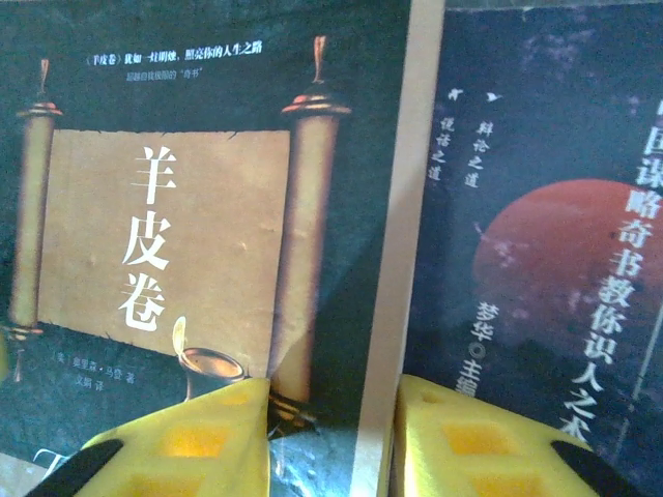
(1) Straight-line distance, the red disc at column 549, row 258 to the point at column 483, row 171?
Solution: 2.3 cm.
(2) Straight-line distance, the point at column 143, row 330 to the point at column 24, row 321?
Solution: 4.8 cm.
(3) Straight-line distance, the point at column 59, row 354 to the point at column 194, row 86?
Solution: 8.7 cm.
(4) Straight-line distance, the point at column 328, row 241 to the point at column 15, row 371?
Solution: 11.4 cm.
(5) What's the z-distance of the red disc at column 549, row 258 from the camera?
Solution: 8.1 cm.
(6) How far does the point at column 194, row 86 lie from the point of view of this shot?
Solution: 10.3 cm.
